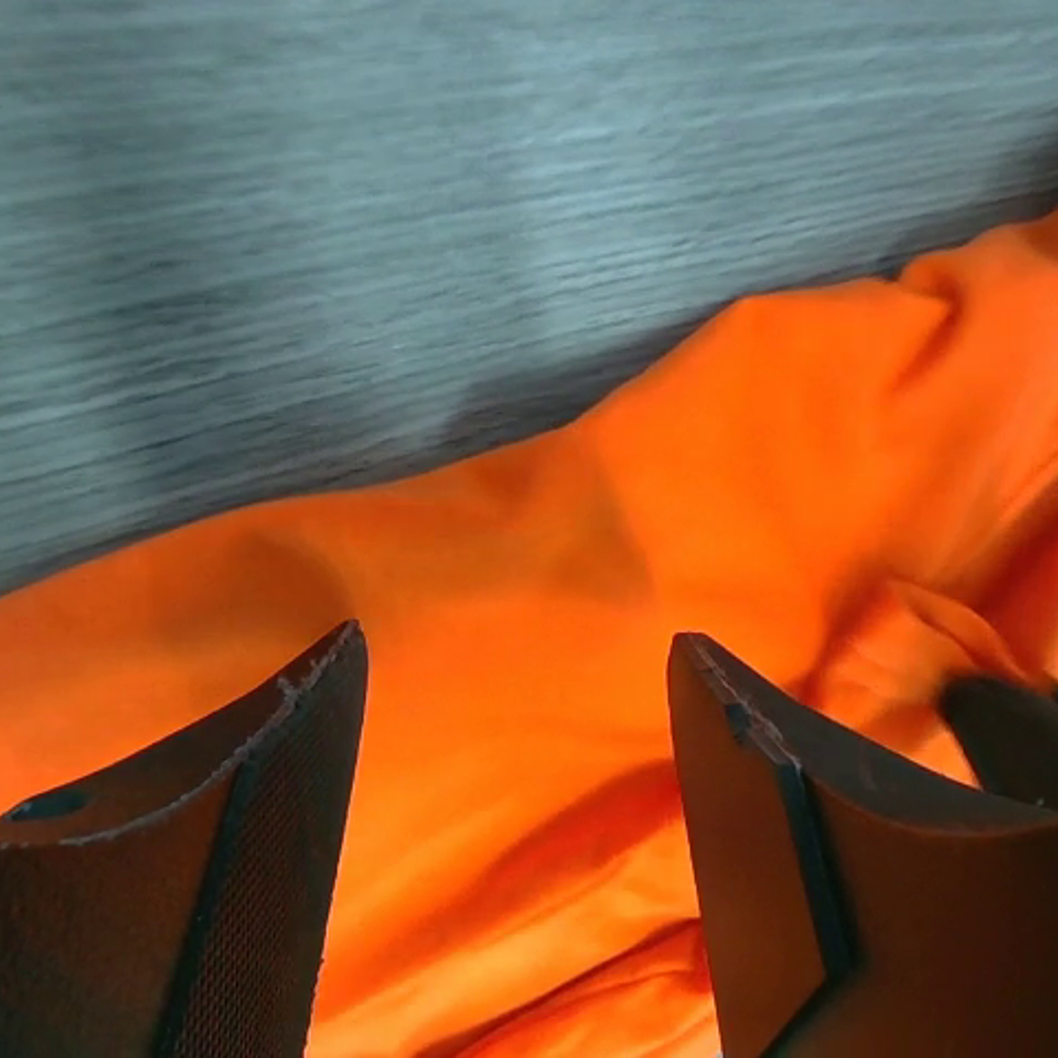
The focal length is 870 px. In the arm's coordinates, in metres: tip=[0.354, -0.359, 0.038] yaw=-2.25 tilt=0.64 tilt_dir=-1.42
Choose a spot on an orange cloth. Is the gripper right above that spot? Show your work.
Orange cloth: pixel (964, 463)
Going straight down, the gripper lands at: (498, 614)
Gap right in the picture ≈ 0.112 m
Gap up in the picture ≈ 0.014 m
Picture right, in the arm's axes = (cos(yaw), sin(yaw)) = (cos(-2.25), sin(-2.25)) = (-0.628, -0.778)
Picture up, in the arm's axes = (-sin(yaw), cos(yaw)) = (0.778, -0.628)
Move = gap right × picture right + gap up × picture up = 0.112 × (-0.628, -0.778) + 0.014 × (0.778, -0.628) = (-0.059, -0.096) m
New position = tip + move = (0.354, -0.359) + (-0.059, -0.096) = (0.295, -0.455) m
Length of the move = √((-0.059)² + (-0.096)²) = 0.113 m
Lined up (within 0.02 m)? 0.113 ≥ 0.02, so no
